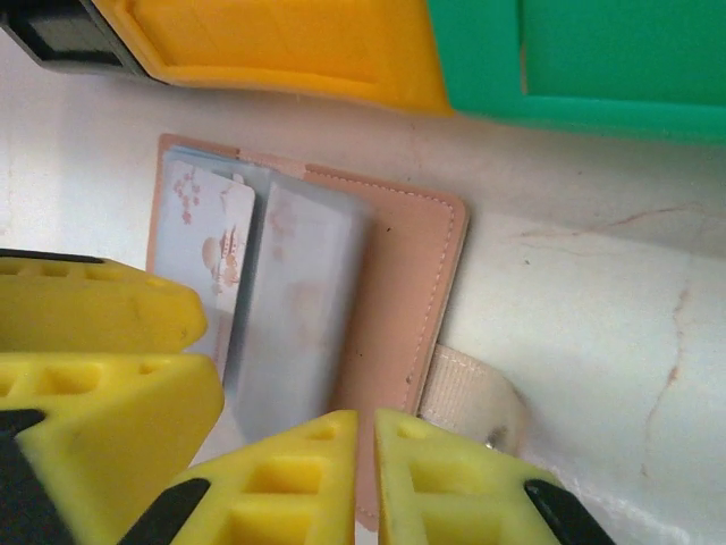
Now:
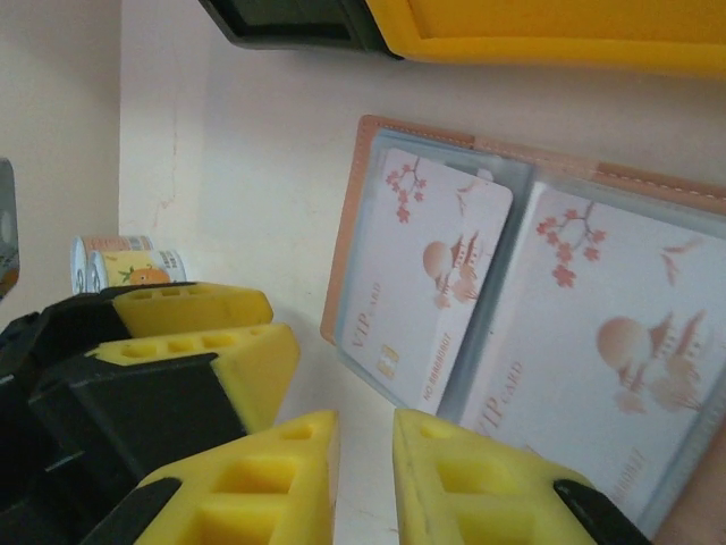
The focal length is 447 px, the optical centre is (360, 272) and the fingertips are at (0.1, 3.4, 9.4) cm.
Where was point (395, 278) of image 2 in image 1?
[185, 274]
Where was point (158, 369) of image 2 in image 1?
out of view
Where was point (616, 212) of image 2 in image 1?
[311, 201]
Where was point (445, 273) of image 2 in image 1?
[217, 264]
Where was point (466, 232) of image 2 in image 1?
[228, 227]
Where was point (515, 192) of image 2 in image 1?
[258, 191]
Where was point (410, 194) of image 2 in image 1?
[190, 199]
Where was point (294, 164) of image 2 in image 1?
[113, 180]
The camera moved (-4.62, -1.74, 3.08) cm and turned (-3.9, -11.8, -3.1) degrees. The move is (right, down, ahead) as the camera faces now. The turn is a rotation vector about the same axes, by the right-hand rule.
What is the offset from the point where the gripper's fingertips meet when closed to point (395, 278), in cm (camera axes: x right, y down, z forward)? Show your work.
In image 1: (185, 274)
Lens distortion: small
Without the rotation = (185, 274) rotated by (3.9, 11.8, 3.1) degrees = (285, 238)
Disparity in x = 285 - 395 = -110 px
Pixels from centre = 285 - 360 = -75 px
Depth = (focal length * move right - pixels from centre * move ahead) / disparity = (447 * (-4.62) - (-75) * 3.08) / (-110) = (-2065.14 - (-231)) / (-110) = -1834.14 / (-110) = 16.7 cm
Right of the camera = (x - centre x) * depth / focal length = (395 - 360) * 16.7 / 447 = 1.3 cm
Down from the camera = (y - centre y) * depth / focal length = (278 - 272) * 16.7 / 447 = 0.2 cm
From the fingertips = (right, down, depth) - fingertips = (1.3, 0.2, 16.7) - (0.1, 3.4, 9.4) = (1.2, -3.2, 7.3) cm
Between the fingers? no
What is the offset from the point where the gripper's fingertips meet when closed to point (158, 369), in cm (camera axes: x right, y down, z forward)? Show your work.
In image 1: out of view, so can't triangulate
Depth by eye: about 12.4 cm
Right of the camera = (x - centre x) * depth / focal length = (158 - 360) * 12.4 / 447 = -5.6 cm
Down from the camera = (y - centre y) * depth / focal length = (369 - 272) * 12.4 / 447 = 2.7 cm
From the fingertips = (right, down, depth) - fingertips = (-5.6, 2.7, 12.4) - (0.1, 3.4, 9.4) = (-5.7, -0.7, 3.0) cm
Between the fingers? no
